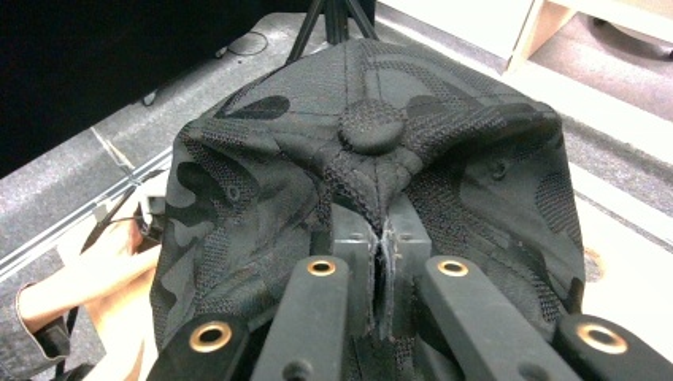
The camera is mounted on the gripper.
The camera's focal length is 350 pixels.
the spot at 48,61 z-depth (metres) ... 1.178
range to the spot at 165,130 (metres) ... 1.484
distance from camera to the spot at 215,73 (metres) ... 1.664
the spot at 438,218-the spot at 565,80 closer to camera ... spot at 438,218
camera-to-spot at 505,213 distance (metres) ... 0.129
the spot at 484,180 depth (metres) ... 0.127
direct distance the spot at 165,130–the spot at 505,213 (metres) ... 1.594
